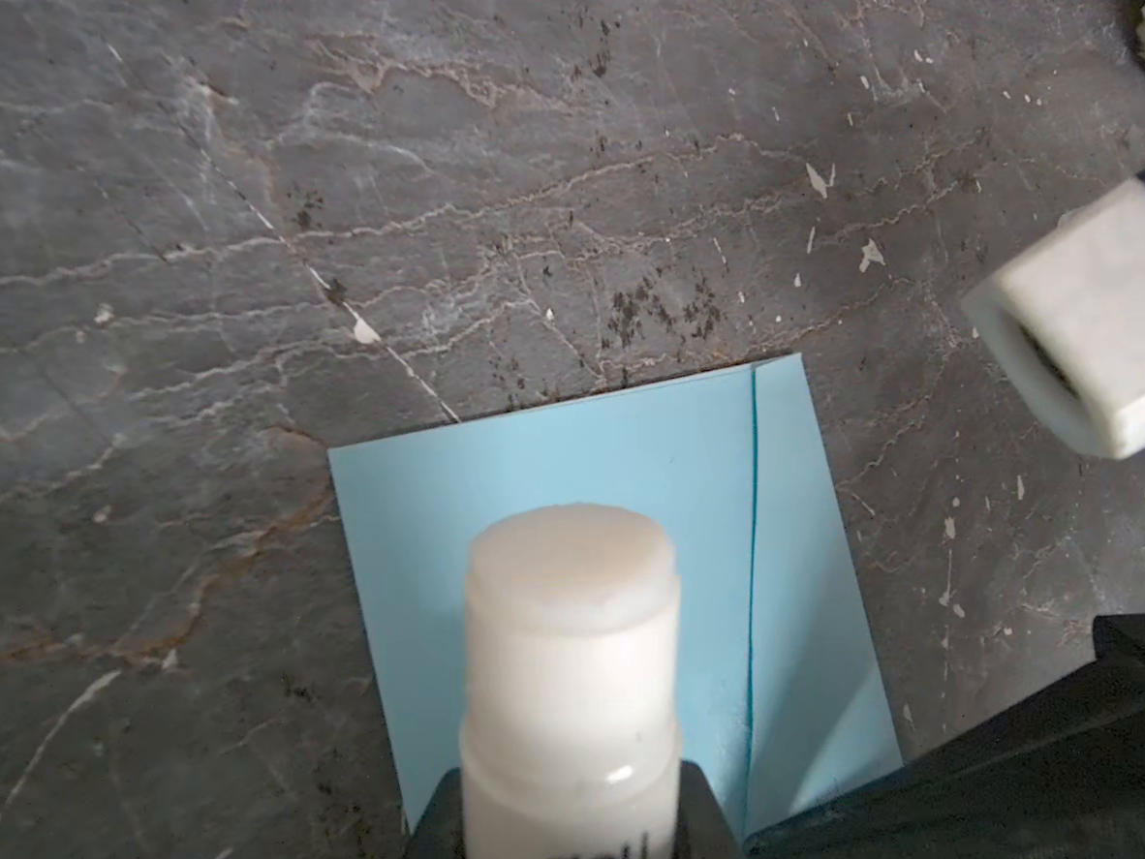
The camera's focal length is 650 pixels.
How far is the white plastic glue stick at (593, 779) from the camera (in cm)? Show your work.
True size ~ 2.2 cm
Opposite edges: (463, 779), (677, 779)
Size in pixels = 677 - 463 = 214 px
Distance from the camera = focal length * true size / size in pixels = 650 * 2.2 / 214 = 6.7 cm
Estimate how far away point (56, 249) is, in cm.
9.5
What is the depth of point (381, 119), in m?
0.12
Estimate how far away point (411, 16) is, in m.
0.13
